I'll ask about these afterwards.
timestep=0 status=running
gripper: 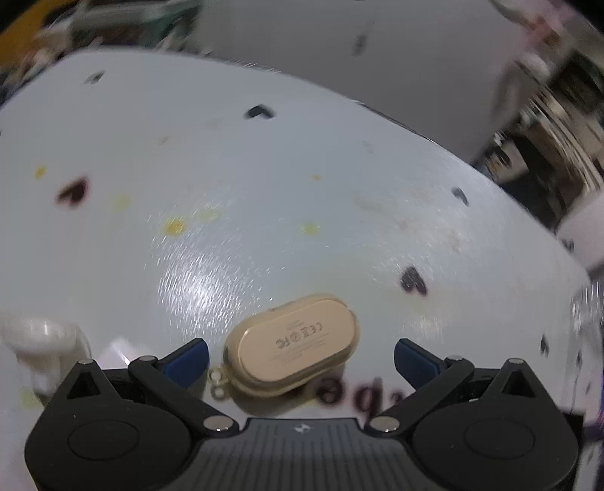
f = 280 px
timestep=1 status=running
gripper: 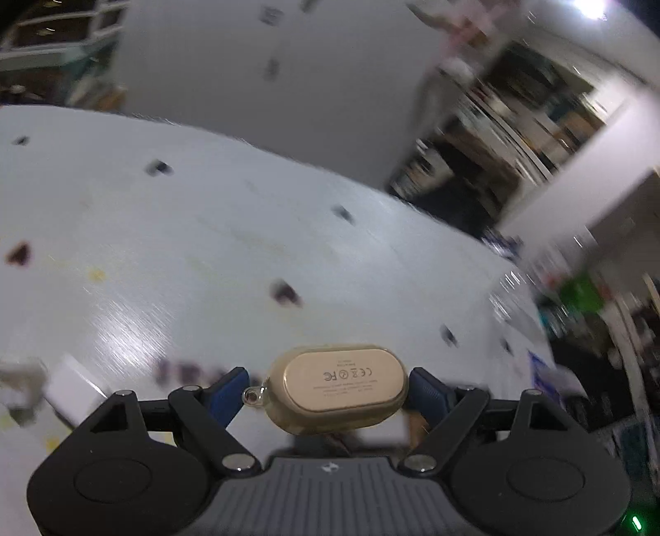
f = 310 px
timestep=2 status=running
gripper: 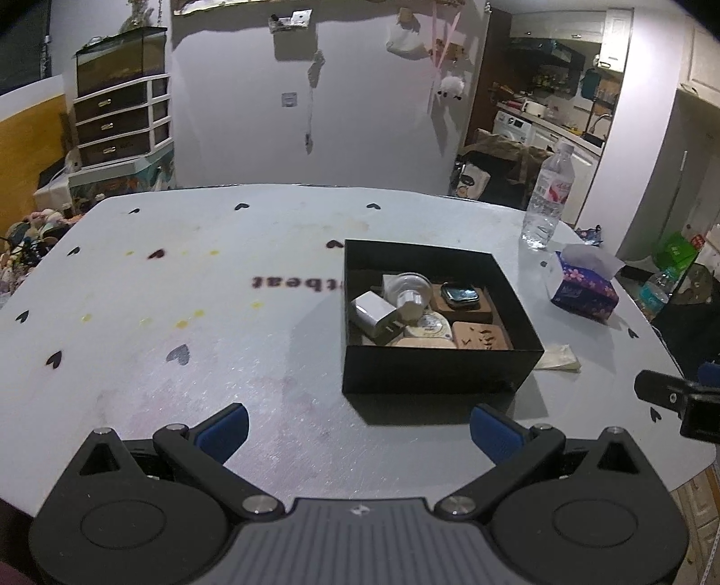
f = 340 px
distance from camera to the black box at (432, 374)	31 centimetres
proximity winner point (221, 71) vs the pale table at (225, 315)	the pale table at (225, 315)
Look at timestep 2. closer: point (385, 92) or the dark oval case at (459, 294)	the dark oval case at (459, 294)
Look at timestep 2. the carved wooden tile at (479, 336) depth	37 centimetres
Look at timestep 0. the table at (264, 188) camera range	22 centimetres
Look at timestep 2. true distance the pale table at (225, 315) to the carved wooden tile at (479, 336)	30 centimetres
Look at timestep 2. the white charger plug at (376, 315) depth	36 centimetres
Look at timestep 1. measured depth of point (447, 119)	90 centimetres
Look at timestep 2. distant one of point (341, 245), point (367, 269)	point (341, 245)
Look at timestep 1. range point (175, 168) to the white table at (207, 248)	14 centimetres
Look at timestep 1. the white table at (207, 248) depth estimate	30 centimetres
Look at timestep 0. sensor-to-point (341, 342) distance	13 centimetres
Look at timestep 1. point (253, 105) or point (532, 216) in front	point (253, 105)
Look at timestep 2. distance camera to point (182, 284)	41 centimetres
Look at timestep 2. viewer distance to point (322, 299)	42 centimetres
